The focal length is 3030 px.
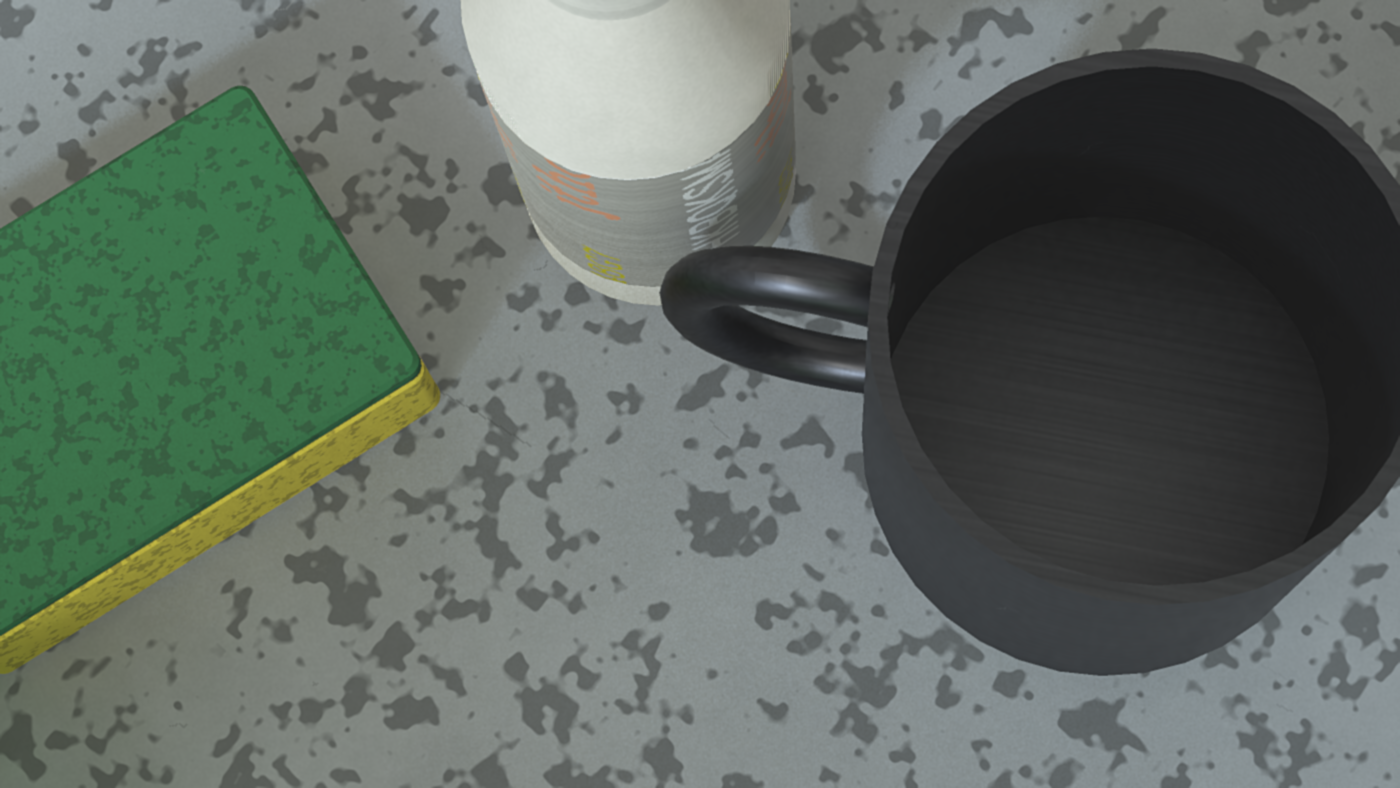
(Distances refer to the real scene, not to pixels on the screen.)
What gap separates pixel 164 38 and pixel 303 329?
0.08m

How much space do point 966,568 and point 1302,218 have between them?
3.43 inches

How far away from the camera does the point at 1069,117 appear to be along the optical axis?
506 millimetres

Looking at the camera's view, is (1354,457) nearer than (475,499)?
Yes

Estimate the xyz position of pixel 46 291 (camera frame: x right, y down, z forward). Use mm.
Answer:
(-118, -19, 547)

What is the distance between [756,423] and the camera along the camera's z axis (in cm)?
57.2

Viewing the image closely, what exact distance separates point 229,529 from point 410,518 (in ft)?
0.11

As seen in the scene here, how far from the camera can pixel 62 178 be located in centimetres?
58.7

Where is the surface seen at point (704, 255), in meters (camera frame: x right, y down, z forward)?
(0.001, -0.023, 0.501)

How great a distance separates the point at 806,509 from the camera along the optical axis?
56.8 cm

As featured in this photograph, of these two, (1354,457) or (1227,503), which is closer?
(1354,457)

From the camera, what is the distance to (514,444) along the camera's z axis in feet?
1.88

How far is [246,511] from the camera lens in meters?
0.56

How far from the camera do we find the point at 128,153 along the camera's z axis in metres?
0.55

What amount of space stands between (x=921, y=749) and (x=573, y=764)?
0.06 metres

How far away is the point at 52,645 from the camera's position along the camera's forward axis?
0.57 m

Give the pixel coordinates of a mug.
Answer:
(1105, 354)
